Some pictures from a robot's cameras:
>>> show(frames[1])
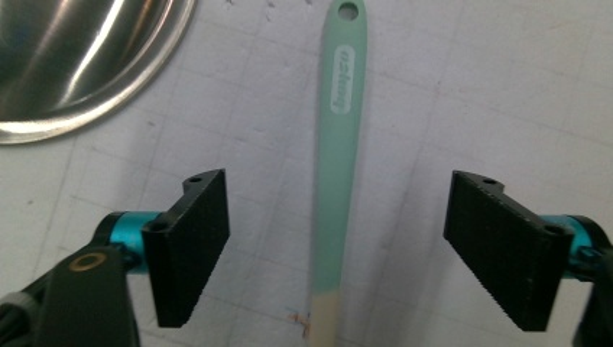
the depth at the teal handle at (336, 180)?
approximately 11.4 cm

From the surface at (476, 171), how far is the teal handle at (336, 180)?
approximately 5.2 cm

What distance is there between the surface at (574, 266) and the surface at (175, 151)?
approximately 12.0 cm

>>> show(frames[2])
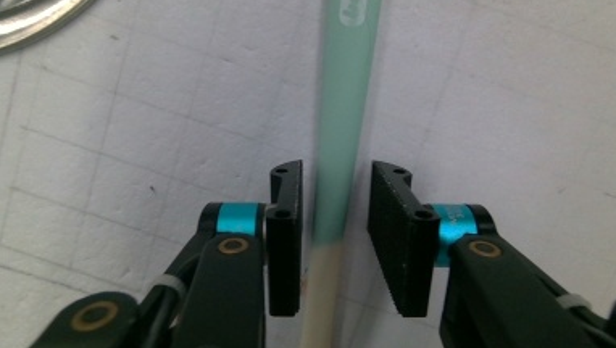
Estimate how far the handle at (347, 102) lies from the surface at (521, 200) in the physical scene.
approximately 6.3 cm

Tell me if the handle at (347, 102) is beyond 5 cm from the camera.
yep

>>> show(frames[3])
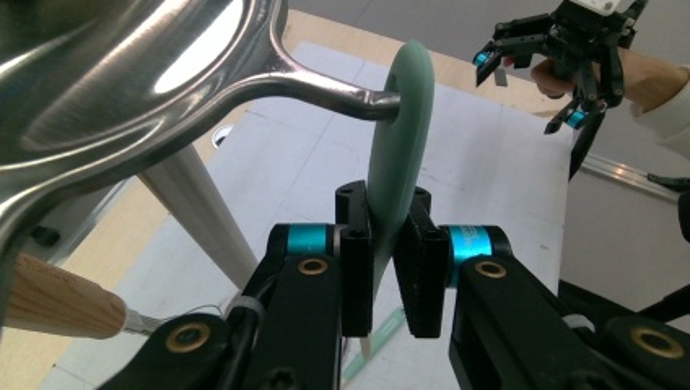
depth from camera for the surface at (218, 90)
approximately 8.9 cm

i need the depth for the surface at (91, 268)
approximately 43.8 cm

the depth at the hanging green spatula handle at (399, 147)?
approximately 8.5 cm

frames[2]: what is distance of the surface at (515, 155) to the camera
approximately 10.8 cm

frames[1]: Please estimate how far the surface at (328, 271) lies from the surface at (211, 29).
approximately 9.9 cm

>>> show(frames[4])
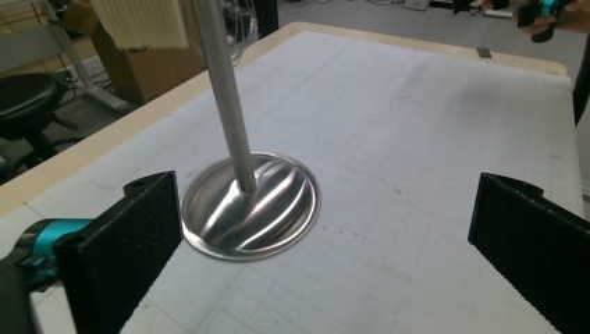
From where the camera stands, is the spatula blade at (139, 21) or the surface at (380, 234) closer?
the spatula blade at (139, 21)

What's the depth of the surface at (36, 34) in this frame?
approximately 147.5 cm

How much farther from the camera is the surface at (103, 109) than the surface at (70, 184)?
approximately 132.3 cm

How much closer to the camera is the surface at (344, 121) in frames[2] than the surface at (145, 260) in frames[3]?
33.1 cm

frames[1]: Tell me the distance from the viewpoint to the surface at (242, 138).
approximately 11.7 cm

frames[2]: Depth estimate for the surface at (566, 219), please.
approximately 11.0 cm

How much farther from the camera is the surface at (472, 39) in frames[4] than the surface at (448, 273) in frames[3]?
202.3 cm

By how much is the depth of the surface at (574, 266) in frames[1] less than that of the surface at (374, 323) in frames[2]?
4.9 cm

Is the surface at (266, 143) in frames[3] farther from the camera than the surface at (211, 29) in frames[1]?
yep

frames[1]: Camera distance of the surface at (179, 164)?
approximately 11.7 cm

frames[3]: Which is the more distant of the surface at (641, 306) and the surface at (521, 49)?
the surface at (641, 306)

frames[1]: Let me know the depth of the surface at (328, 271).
approximately 11.4 cm

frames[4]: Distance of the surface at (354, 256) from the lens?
approximately 26.5 cm

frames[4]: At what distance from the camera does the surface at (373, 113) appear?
approximately 42.7 cm

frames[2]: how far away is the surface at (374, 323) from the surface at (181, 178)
approximately 7.8 cm

